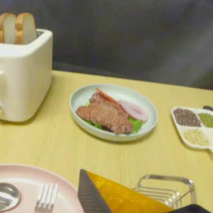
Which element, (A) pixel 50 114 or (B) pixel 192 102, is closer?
(A) pixel 50 114

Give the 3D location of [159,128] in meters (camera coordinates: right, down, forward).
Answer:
(0.125, 0.058, 0.477)

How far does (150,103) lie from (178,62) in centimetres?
32.3

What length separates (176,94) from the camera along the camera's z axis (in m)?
0.64

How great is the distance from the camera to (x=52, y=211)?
250 mm

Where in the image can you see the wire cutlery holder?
(166, 188)

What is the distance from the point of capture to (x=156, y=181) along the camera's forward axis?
0.34 meters

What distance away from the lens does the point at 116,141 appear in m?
0.41

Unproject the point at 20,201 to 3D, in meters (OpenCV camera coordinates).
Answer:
(-0.108, 0.157, 0.251)

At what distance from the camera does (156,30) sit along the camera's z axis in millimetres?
675

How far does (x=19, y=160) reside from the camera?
12.75 inches

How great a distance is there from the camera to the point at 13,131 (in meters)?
0.38

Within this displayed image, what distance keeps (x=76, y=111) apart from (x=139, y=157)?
0.570ft

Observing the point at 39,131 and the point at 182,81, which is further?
the point at 182,81

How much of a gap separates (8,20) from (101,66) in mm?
419

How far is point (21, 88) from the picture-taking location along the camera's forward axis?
1.195 ft

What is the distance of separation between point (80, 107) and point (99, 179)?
1.089ft
